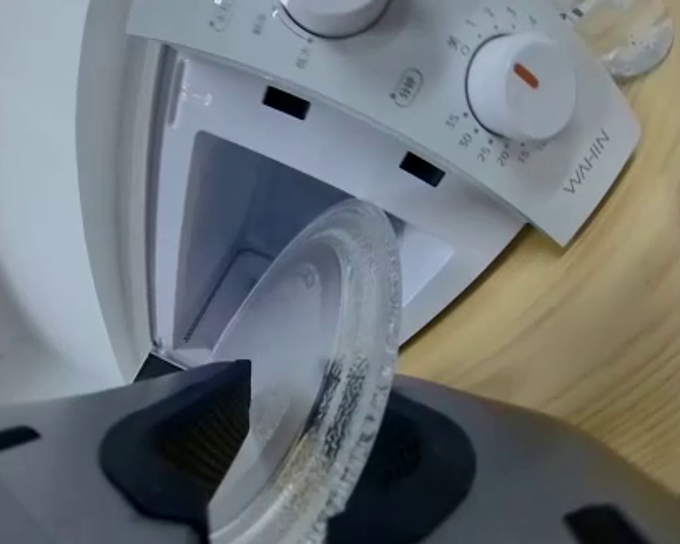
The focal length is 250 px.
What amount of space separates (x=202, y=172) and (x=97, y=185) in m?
0.754

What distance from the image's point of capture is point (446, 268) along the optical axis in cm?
17.2

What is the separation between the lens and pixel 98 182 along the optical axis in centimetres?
51.1

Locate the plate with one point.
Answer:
(323, 358)

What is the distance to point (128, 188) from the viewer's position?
0.611m

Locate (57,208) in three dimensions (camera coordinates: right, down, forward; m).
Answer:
(-0.908, -0.186, 0.485)

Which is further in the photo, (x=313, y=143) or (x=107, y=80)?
(x=107, y=80)

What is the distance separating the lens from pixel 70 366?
159.5 centimetres

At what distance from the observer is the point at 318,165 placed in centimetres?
13.1

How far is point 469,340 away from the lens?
0.186 metres

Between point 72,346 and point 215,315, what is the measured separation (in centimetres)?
202.6

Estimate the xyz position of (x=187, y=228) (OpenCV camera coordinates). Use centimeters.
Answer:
(-11.4, -3.1, 16.3)

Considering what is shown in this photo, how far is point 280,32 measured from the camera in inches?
2.86

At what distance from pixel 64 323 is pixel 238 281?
1651 millimetres

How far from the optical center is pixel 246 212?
423mm

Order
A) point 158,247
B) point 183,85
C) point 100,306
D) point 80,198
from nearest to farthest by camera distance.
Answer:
point 183,85 → point 158,247 → point 80,198 → point 100,306

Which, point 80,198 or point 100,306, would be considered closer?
point 80,198

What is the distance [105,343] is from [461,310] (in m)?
1.612
